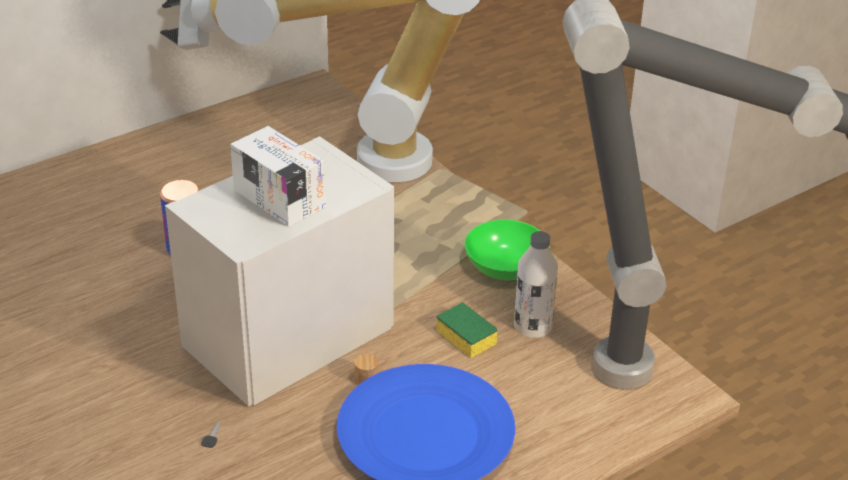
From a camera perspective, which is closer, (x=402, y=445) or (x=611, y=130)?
(x=611, y=130)

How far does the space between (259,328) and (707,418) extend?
675 millimetres

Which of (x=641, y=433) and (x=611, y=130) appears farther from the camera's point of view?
(x=641, y=433)

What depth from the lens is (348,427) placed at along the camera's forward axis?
2023mm

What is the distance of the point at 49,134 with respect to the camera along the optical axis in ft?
8.41

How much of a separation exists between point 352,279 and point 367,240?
6.6 cm

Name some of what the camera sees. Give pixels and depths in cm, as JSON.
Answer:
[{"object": "bowl", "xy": [499, 247], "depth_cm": 238.3}, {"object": "cylinder", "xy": [365, 367], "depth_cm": 209.8}]

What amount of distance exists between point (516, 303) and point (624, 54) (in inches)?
21.95

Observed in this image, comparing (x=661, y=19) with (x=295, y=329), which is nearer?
(x=295, y=329)

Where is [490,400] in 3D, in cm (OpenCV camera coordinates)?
(9.9, 23.8, 207.3)

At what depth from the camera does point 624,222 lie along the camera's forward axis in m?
1.95

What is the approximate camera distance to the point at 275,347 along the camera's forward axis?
204.6 centimetres

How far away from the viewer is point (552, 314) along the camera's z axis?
7.235 feet

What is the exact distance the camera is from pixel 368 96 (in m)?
2.46

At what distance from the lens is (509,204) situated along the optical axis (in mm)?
2494

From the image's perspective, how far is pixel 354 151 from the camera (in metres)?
2.63

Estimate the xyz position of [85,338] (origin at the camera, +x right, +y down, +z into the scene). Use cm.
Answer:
(-53.2, 15.5, 219.2)

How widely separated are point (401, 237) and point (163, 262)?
0.41 m
